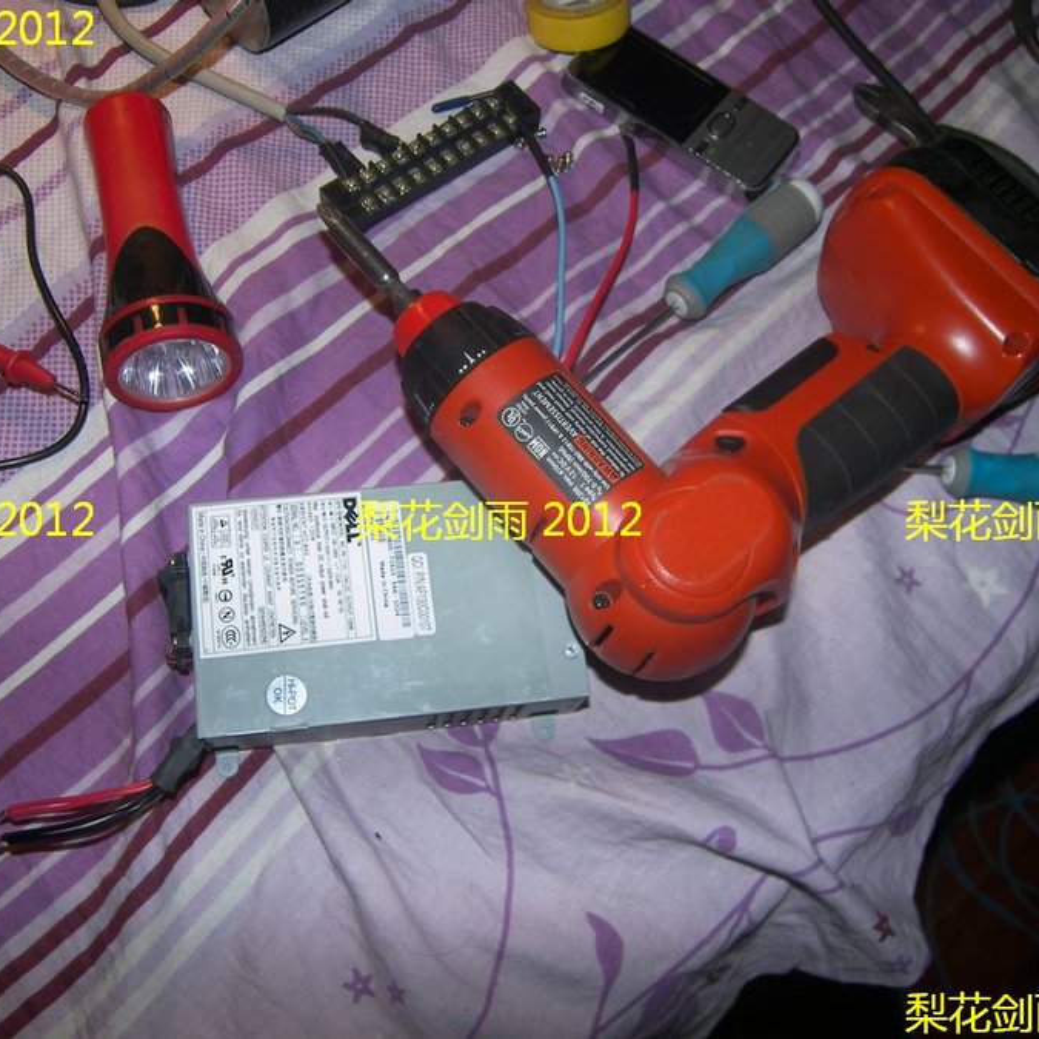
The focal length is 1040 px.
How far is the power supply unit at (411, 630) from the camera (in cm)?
41.1
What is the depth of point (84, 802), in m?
0.362
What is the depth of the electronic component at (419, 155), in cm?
47.2
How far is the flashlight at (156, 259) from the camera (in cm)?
43.2
